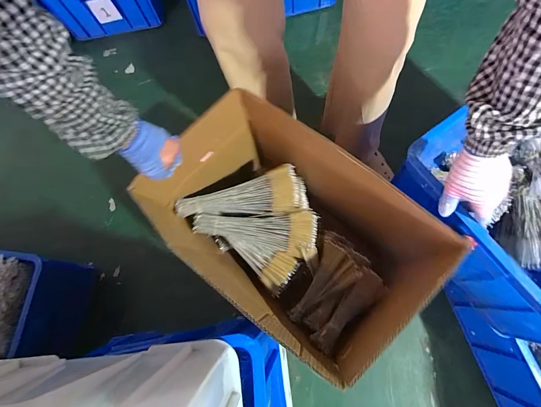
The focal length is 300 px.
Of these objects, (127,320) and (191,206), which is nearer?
(191,206)

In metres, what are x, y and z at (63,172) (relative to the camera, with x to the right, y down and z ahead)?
(-0.876, -0.131, 1.266)

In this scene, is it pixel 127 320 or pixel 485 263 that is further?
pixel 127 320

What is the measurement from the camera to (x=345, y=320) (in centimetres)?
66.4

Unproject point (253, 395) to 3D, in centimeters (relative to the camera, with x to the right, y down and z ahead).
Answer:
(-2.3, 26.1, 41.1)

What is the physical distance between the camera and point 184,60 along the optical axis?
126.4 centimetres

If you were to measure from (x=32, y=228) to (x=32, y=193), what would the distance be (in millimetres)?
143

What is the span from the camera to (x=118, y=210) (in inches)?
40.59

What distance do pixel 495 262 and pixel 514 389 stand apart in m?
0.426

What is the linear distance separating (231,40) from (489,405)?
1.050 m

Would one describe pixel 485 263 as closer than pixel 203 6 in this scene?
Yes

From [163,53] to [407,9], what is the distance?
1.063 metres

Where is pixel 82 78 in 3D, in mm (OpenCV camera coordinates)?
(-238, -158, 377)

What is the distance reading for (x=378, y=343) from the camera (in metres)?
0.477

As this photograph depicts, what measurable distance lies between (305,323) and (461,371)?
1.497ft

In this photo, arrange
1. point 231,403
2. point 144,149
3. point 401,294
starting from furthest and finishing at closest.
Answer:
point 401,294, point 144,149, point 231,403

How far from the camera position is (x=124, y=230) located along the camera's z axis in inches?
39.97

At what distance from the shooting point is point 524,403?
2.143 feet

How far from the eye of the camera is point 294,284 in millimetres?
815

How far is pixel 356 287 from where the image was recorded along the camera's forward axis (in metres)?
0.699

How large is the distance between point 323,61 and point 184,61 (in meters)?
0.584

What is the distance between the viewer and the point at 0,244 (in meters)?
1.010

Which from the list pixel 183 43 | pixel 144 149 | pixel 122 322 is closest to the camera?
pixel 144 149
